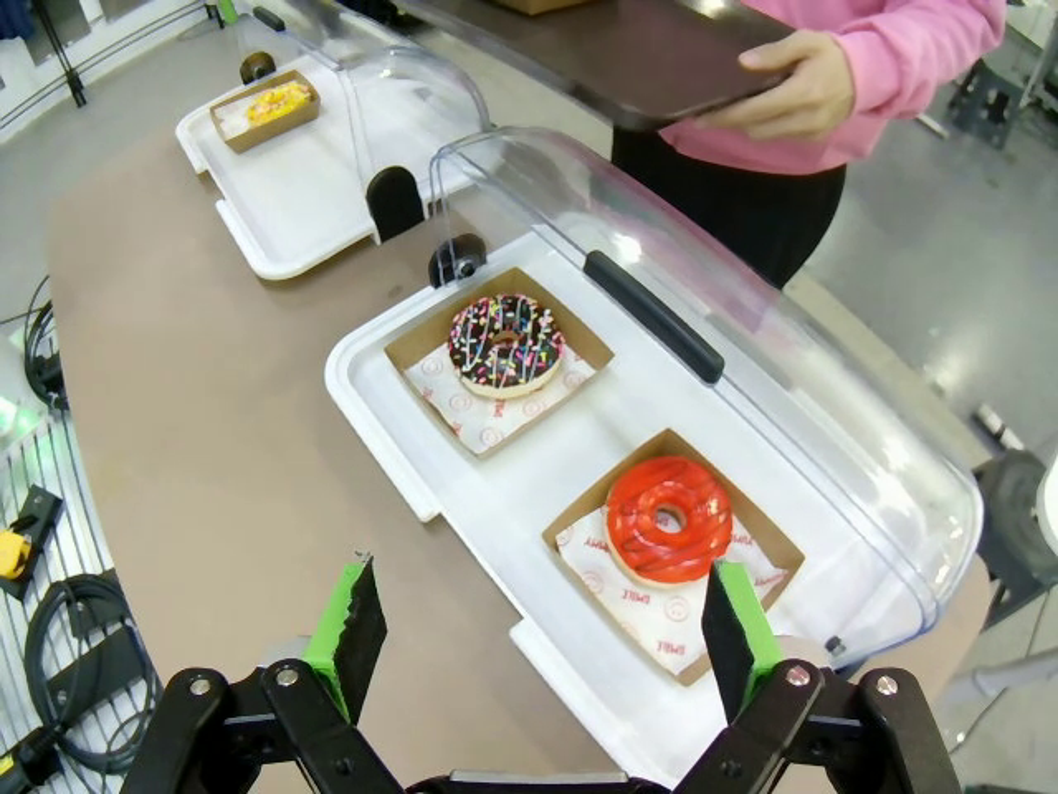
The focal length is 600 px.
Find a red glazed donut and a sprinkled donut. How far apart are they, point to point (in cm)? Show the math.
Red glazed donut: pixel (678, 487), depth ≈ 40.8 cm
Sprinkled donut: pixel (505, 339), depth ≈ 47.7 cm
Difference across the image ≈ 16.5 cm
Depth difference = 47.7 - 40.8 = 6.9 cm
Total distance = √(difference across the image² + depth difference²) = √(16.5² + 6.9²) = 17.9 cm
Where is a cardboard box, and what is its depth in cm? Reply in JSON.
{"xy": [777, 546], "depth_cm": 40.2}
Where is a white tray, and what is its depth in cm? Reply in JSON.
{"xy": [291, 207], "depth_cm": 61.9}
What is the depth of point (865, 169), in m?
2.063
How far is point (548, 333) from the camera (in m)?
0.480
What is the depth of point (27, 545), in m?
0.544
